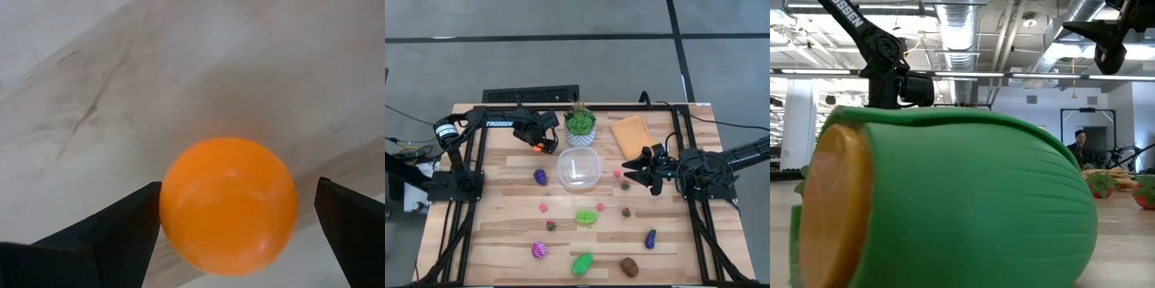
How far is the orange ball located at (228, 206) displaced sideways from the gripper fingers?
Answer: 5 mm to the left.
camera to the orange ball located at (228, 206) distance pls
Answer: Approximately 88 mm.
